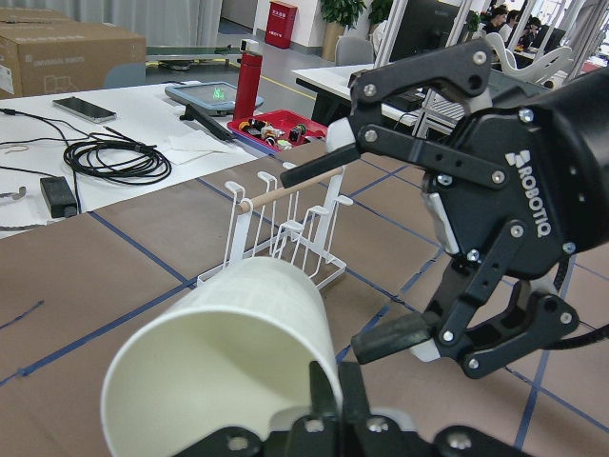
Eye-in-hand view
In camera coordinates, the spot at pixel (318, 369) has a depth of 149 millimetres.
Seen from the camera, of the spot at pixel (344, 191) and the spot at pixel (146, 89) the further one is the spot at pixel (146, 89).
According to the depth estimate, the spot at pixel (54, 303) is 565 millimetres from the camera.
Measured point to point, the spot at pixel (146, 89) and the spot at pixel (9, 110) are 458 millimetres apart.
